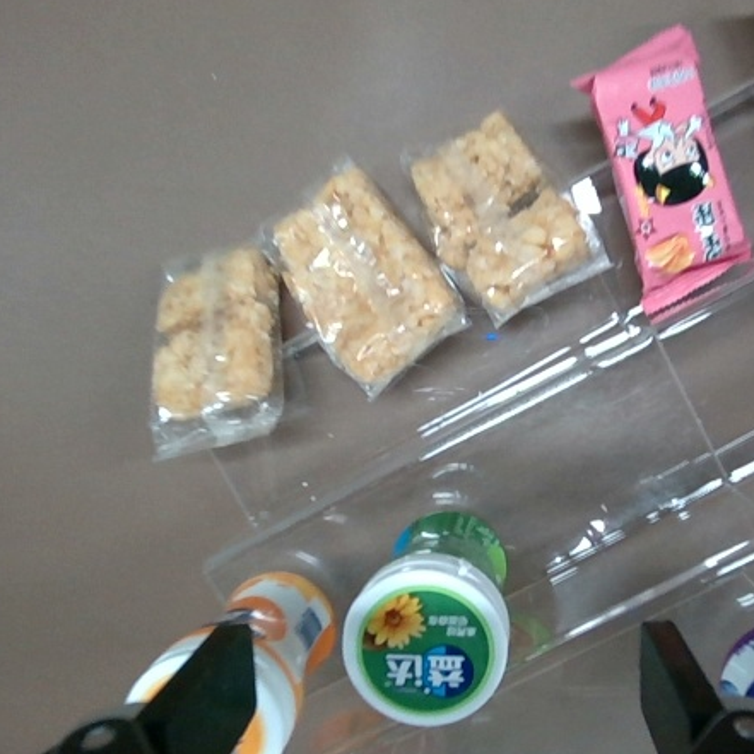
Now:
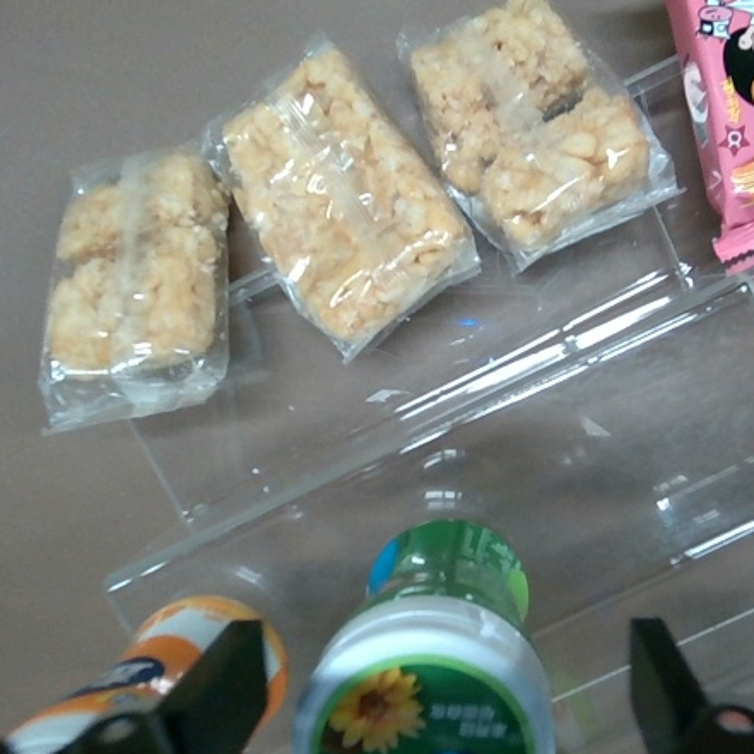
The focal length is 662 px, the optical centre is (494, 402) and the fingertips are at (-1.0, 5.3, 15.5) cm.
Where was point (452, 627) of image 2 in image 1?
[440, 569]
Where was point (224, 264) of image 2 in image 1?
[278, 329]
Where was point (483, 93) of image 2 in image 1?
[464, 197]
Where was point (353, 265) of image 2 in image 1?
[373, 328]
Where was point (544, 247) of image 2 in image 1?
[513, 309]
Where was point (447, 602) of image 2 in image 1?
[438, 556]
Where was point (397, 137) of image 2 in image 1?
[402, 233]
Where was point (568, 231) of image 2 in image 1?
[530, 297]
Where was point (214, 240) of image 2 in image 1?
[270, 312]
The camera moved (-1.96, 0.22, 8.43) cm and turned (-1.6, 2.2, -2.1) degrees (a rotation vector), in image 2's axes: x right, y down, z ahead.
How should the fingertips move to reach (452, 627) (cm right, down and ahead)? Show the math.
In image 1: (440, 569)
Lens distortion: small
Corrected for the turn = (440, 569) rotated by (1.6, -2.2, 2.1) degrees = (409, 548)
Parallax in y = 548 - 627 = -79 px
Pixels from centre = 548 - 402 = 146 px
Depth = (focal length * move down - pixels from centre * move ahead) / parallax = (662 * 0.22 - 146 * 8.43) / (-79) = (145.64 - 1230.78) / (-79) = -1085.14 / (-79) = 13.7 cm
Right of the camera = (x - centre x) * depth / focal length = (452 - 494) * 13.7 / 662 = -0.9 cm
Down from the camera = (y - centre y) * depth / focal length = (627 - 402) * 13.7 / 662 = 4.7 cm
From the fingertips = (right, down, depth) - fingertips = (-0.9, 4.7, 13.7) - (-1.0, 5.3, 15.5) = (0.1, -0.6, -1.8) cm
Between the fingers? yes
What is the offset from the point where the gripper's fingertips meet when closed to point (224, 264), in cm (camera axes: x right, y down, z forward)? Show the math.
In image 1: (278, 329)
Lens distortion: small
Corrected for the turn = (278, 329) rotated by (1.6, -2.2, 2.1) degrees = (252, 301)
Parallax in y = 301 - 264 = 37 px
Pixels from centre = 301 - 402 = -101 px
Depth = (focal length * move down - pixels from centre * move ahead) / parallax = (662 * 0.22 - (-101) * 8.43) / 37 = (145.64 - (-851.43)) / 37 = 997.07 / 37 = 26.9 cm
Right of the camera ~ -11.1 cm
Down from the camera ~ -5.7 cm
From the fingertips = (right, down, depth) - fingertips = (-11.1, -5.7, 26.9) - (-1.0, 5.3, 15.5) = (-10.1, -11.0, 11.4) cm
Between the fingers? no
